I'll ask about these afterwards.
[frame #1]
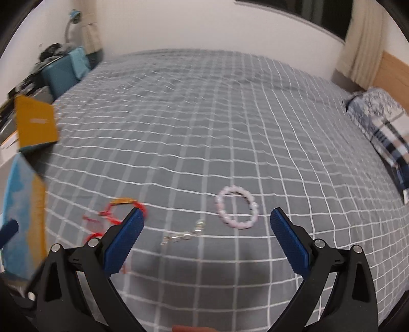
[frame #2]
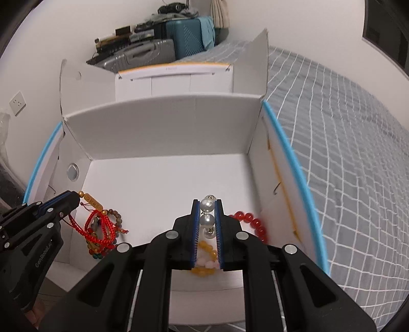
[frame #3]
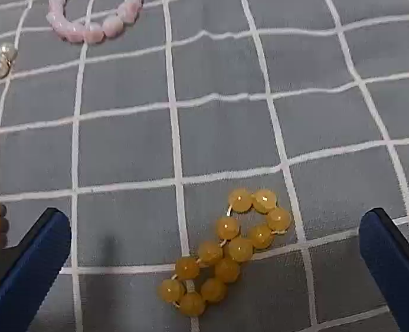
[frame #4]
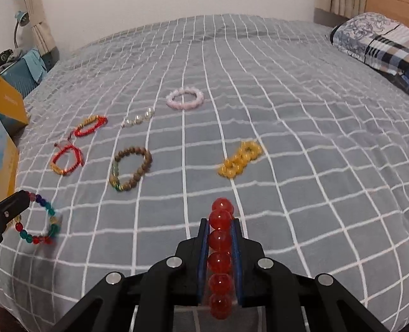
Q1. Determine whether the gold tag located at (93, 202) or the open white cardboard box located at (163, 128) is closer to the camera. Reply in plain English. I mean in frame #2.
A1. Checking the gold tag located at (93, 202) against the open white cardboard box located at (163, 128), the one with less depth is the gold tag.

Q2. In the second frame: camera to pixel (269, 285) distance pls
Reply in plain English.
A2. The distance between the camera and pixel (269, 285) comes out to 4.3 cm.

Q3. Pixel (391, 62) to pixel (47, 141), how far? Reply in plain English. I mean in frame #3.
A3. The 3D distance between pixel (391, 62) and pixel (47, 141) comes to 18.0 cm.

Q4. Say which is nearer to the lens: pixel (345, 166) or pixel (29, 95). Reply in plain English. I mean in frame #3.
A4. Looking at pixel (345, 166) and pixel (29, 95), what sits nearer the lens is pixel (345, 166).

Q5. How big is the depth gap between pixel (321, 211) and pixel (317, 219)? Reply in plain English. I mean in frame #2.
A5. The additional distance from the camera to pixel (321, 211), beyond pixel (317, 219), is 11.4 cm.

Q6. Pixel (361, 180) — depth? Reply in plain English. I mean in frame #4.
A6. Pixel (361, 180) lies at roughly 17.3 cm from the camera.

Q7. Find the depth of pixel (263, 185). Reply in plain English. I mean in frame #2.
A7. Pixel (263, 185) sits 21.1 cm from the camera.

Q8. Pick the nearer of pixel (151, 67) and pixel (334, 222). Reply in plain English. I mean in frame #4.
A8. Weighing pixel (151, 67) against pixel (334, 222) for camera distance, the nearer is pixel (334, 222).

